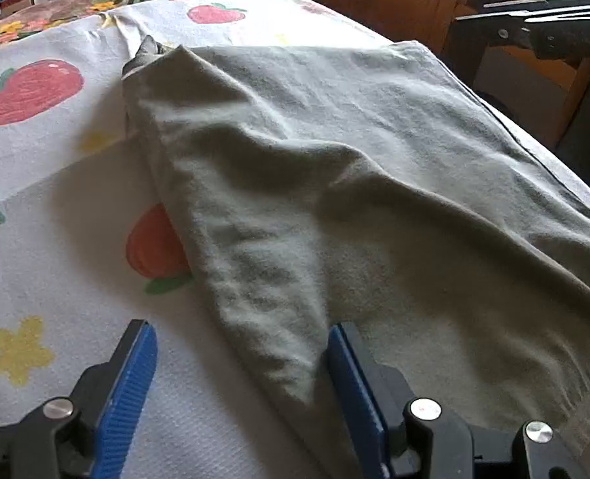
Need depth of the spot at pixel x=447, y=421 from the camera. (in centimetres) 7.5 centimetres.
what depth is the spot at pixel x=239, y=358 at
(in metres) 0.120 metres.
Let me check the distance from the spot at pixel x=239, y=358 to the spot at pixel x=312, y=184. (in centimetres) 6.9 centimetres.
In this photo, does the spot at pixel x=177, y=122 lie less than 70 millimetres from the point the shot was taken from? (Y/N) N.
